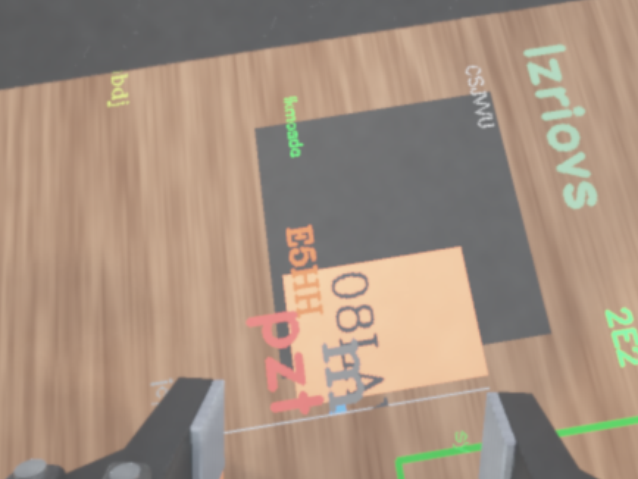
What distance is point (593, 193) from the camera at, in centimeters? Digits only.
23.0
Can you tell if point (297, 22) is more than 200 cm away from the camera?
No.
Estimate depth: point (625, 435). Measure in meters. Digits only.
0.207
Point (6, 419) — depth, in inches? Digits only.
9.1
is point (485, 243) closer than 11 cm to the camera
No.
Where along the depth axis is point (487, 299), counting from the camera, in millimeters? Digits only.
224
